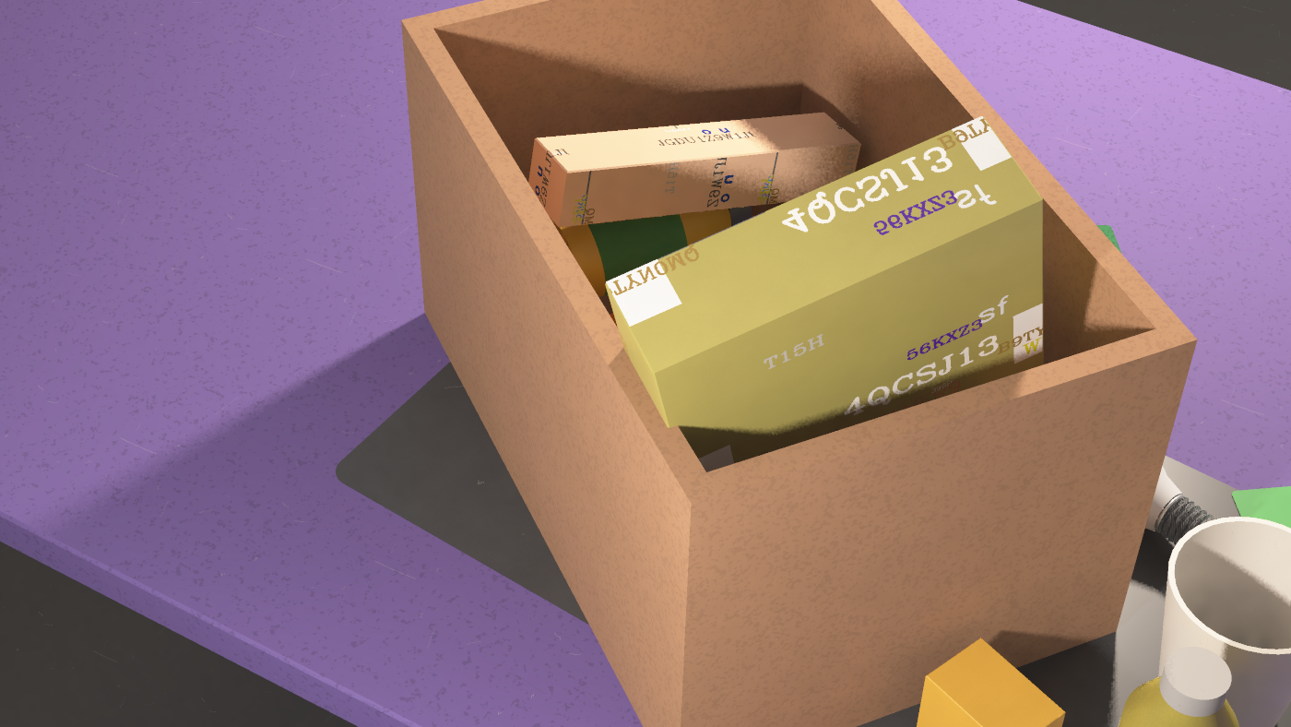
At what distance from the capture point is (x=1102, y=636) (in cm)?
114.4

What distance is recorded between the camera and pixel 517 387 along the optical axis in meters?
1.145

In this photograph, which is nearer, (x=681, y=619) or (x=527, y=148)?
(x=681, y=619)

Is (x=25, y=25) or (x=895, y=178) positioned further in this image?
(x=25, y=25)

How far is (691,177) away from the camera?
1175 millimetres

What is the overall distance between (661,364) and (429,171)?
1.089ft

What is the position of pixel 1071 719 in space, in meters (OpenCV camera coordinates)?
(0.221, 0.185, 1.105)

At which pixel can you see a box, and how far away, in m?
(844, 301), 0.926 m

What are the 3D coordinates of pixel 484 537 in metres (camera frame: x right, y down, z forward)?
(-0.090, 0.097, 1.186)

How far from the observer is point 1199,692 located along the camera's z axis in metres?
0.959

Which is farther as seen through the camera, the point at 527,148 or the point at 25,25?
the point at 25,25

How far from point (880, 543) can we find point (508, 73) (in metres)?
0.370

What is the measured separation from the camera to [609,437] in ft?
3.294

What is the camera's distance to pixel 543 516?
46.15 inches

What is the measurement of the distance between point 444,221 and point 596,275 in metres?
0.091

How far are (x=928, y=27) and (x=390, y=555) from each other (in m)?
0.607

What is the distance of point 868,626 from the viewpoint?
1040mm

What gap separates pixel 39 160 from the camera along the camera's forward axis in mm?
1413
